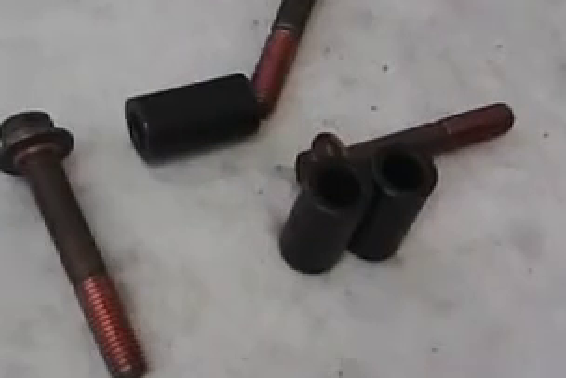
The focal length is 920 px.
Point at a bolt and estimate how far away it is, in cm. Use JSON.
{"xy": [34, 146], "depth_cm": 23.6}
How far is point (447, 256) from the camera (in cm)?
26.3
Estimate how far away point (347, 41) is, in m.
0.291
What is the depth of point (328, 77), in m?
0.283
